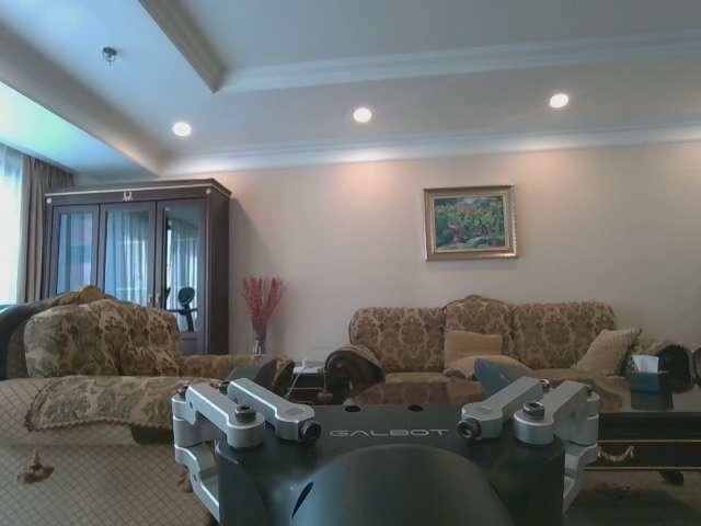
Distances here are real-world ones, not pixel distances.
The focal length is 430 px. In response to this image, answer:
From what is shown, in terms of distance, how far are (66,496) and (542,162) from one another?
398.2 cm

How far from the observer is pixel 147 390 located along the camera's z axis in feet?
4.785

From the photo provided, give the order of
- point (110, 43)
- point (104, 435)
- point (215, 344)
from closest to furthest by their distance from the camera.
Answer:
point (104, 435), point (110, 43), point (215, 344)

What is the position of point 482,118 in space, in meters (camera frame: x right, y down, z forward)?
(1.102, -1.268, 3.653)

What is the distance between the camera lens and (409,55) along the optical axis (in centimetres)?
296.1

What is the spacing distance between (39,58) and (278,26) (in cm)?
150.5

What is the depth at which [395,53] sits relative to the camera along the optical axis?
115.43 inches

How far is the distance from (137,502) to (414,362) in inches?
87.97

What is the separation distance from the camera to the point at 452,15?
258.3 cm

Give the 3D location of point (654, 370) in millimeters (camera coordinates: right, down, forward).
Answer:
(1331, 454, 1885)

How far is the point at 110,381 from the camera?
1524mm

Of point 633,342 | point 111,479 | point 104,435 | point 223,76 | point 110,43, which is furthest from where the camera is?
point 223,76

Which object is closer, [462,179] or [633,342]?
[633,342]

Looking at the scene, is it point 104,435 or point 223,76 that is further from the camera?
point 223,76

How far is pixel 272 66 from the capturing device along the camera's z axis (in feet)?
9.965

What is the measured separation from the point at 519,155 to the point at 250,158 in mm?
2491

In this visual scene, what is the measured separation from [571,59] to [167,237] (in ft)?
11.020

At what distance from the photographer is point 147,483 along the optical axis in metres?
1.539

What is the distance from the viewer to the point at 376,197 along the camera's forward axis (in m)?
3.949

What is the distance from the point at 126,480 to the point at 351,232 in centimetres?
274.1

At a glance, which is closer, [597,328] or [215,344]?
[597,328]

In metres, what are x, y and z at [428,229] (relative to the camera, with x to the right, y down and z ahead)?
(0.679, -0.344, 3.853)

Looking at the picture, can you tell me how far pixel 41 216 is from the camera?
381.4cm
